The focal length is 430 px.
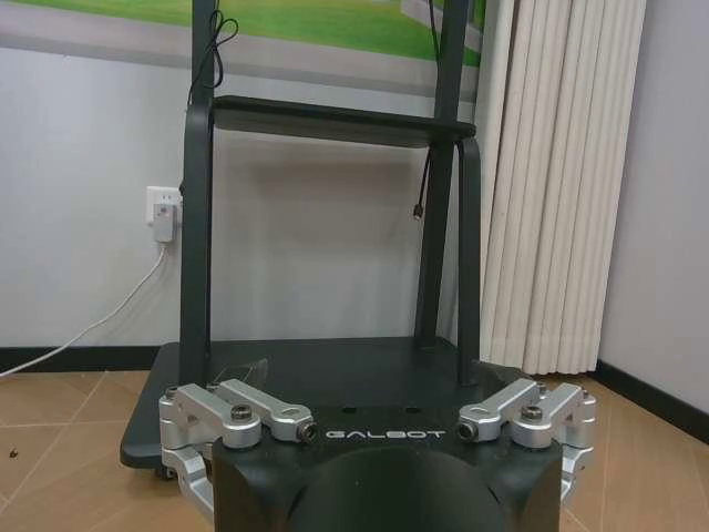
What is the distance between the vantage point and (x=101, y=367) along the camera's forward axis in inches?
39.58

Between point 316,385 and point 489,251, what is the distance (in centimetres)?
51.1

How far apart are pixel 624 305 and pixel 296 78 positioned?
3.181 feet

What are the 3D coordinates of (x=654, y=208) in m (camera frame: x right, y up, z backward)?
(0.712, 0.137, -1.000)

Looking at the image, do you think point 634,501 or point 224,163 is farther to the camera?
point 224,163

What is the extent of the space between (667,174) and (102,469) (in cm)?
126.7

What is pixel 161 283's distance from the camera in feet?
3.31

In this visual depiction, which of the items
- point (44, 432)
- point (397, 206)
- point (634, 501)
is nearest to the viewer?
point (634, 501)

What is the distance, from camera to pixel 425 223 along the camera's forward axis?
1037 mm

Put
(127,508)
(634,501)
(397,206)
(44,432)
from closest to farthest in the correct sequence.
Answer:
(127,508) → (634,501) → (44,432) → (397,206)

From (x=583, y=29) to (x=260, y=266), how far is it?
0.92m

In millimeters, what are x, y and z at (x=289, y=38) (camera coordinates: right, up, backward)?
(-132, 513, -965)

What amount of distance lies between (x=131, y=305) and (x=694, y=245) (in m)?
1.25

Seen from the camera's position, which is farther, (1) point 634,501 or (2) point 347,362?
(2) point 347,362

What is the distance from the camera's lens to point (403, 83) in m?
1.04

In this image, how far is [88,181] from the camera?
0.93m

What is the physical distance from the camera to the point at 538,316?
1.07m

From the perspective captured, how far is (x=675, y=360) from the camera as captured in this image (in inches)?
37.39

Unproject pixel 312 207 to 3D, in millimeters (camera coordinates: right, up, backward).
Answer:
(-86, 145, -1052)

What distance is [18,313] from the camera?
37.54 inches

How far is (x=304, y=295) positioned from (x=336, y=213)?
0.22m

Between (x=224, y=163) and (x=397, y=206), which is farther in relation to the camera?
(x=397, y=206)

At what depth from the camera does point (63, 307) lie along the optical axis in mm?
972
